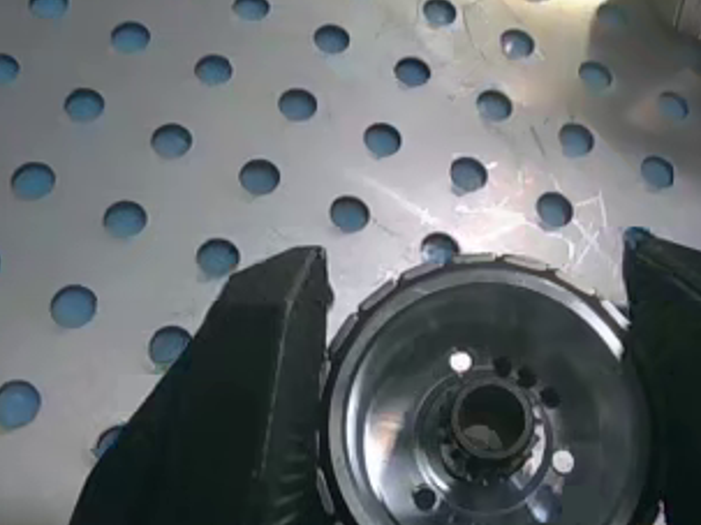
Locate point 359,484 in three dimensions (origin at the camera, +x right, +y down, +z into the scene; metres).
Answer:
(0.001, 0.025, 0.103)

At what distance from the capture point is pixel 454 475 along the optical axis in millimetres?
104

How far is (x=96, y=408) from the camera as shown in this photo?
0.411 feet

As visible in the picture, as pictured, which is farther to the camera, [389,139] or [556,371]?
[389,139]

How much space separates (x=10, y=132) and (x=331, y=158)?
0.166ft

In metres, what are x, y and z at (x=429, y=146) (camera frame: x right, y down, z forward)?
(0.013, -0.019, 0.150)

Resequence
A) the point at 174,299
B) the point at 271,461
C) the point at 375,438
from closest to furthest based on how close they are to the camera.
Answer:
the point at 271,461 → the point at 375,438 → the point at 174,299

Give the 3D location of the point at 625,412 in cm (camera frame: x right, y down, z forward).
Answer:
(3.1, 1.7, 10.2)

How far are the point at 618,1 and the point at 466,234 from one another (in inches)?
2.50

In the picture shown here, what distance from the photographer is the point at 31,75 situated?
14.6 centimetres

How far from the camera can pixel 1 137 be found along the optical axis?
0.462 feet

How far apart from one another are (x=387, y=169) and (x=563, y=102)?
3.6 cm

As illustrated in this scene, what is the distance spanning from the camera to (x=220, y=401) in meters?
0.08

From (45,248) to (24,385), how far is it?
21 millimetres

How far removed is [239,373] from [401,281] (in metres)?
0.03

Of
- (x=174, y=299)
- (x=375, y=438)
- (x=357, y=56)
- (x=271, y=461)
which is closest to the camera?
(x=271, y=461)

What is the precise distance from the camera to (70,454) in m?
0.12

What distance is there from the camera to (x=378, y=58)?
156 millimetres

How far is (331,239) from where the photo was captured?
0.460 feet

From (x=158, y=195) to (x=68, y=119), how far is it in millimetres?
20

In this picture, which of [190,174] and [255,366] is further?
[190,174]

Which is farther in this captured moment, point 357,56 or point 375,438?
point 357,56

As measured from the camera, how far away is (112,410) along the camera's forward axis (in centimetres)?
12.5
